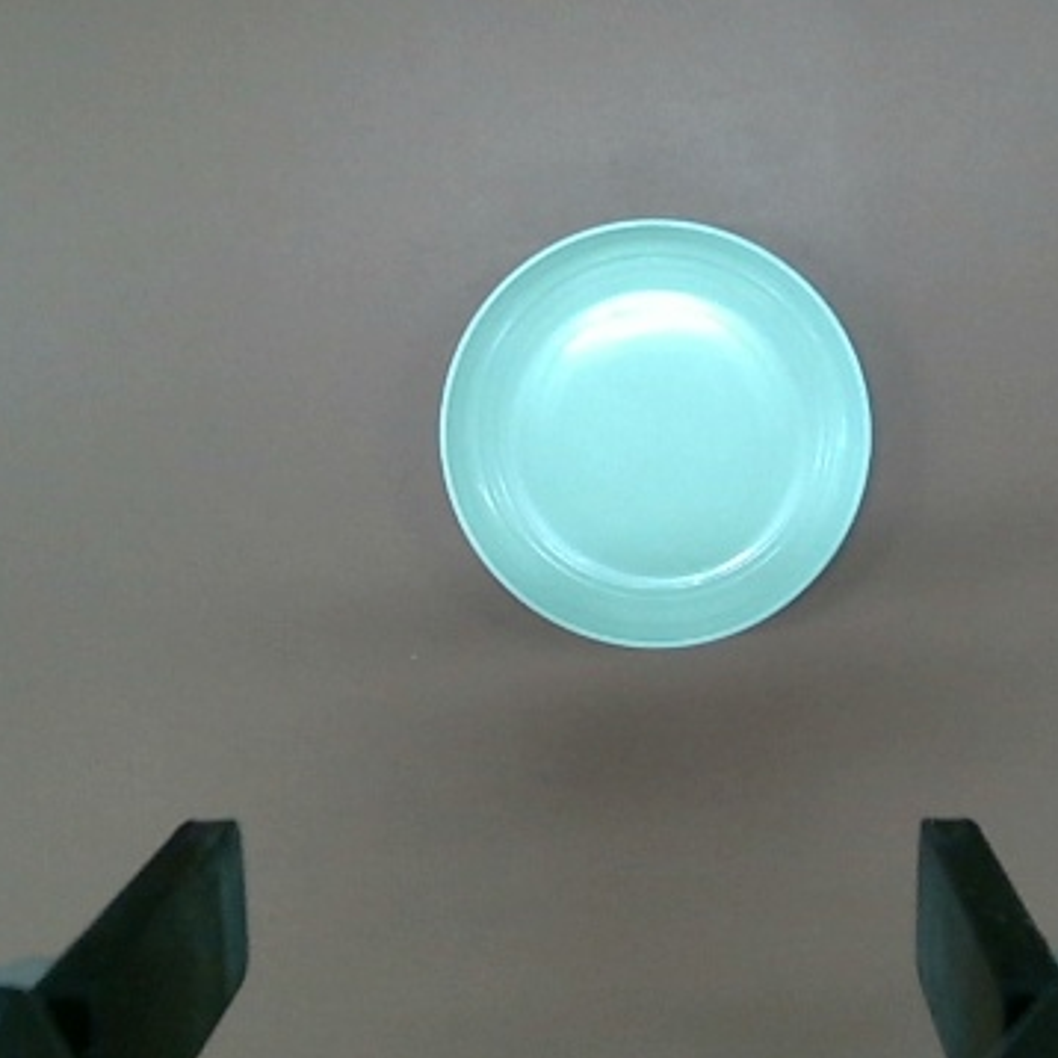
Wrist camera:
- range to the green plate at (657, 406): 21.3 in
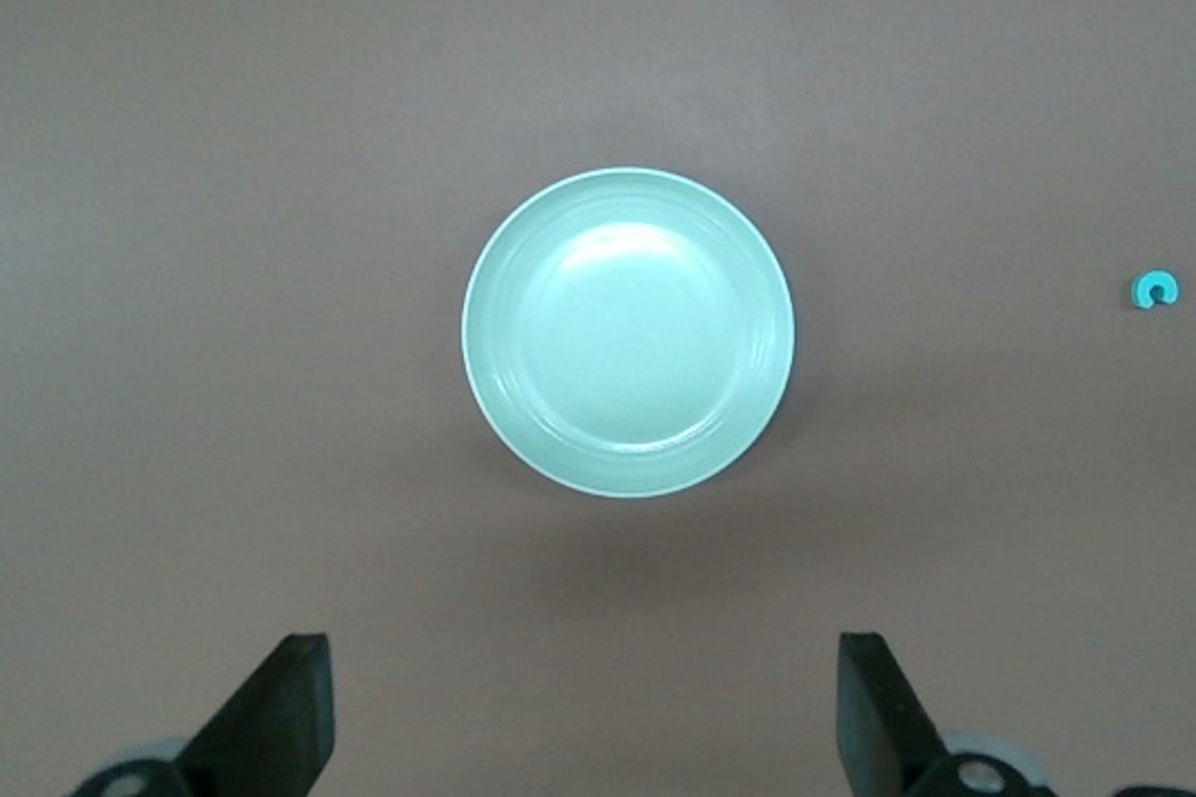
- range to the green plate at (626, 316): 20.8 in
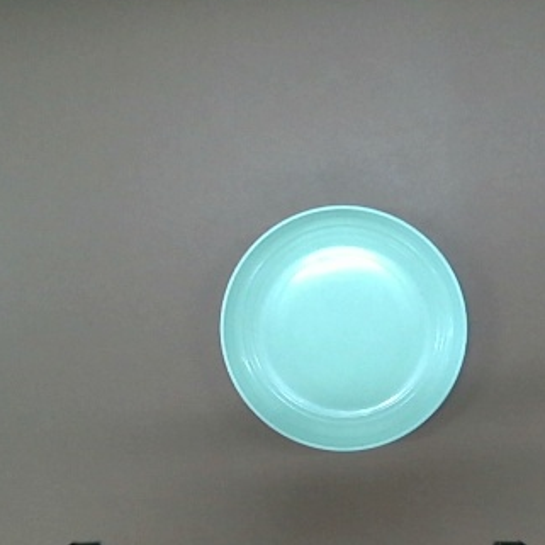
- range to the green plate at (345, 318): 21.4 in
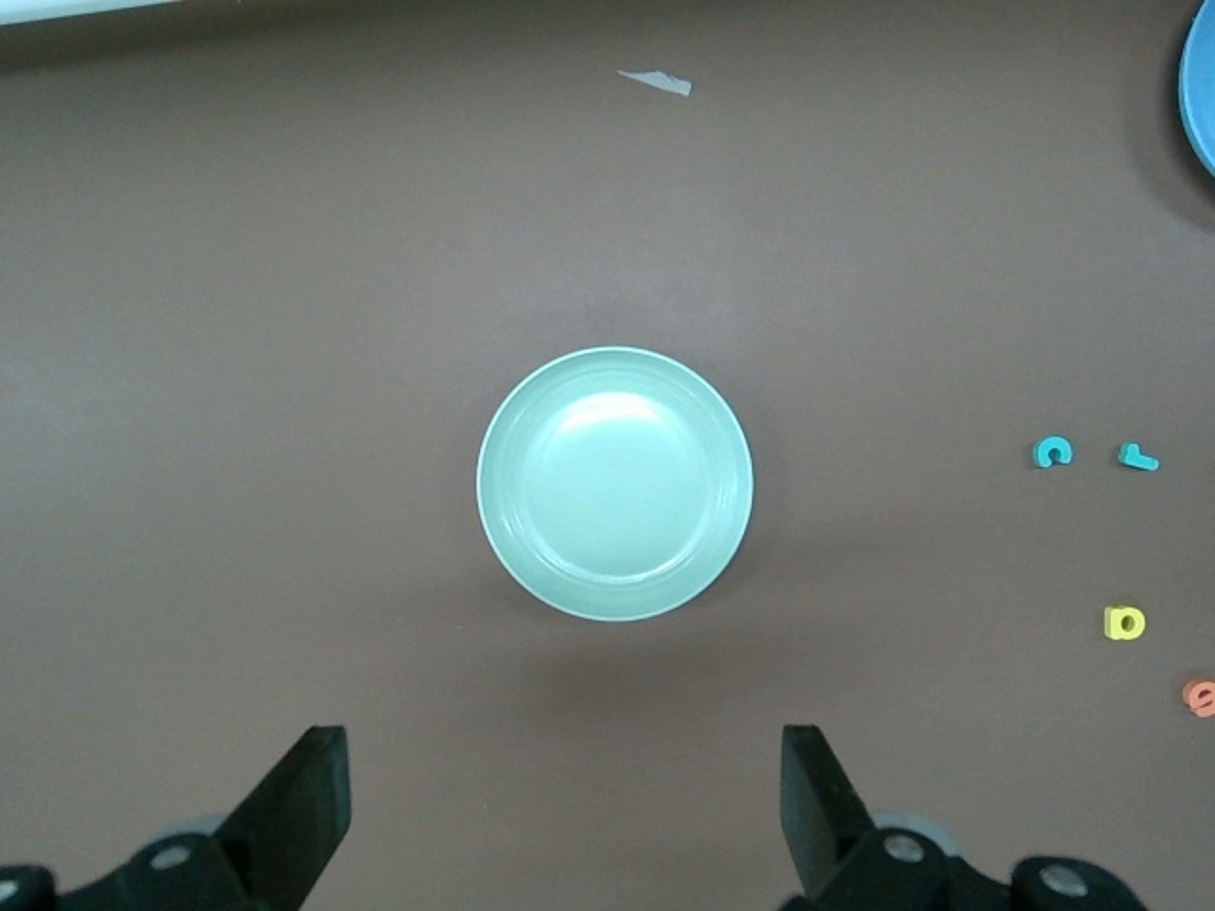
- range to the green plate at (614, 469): 21.4 in
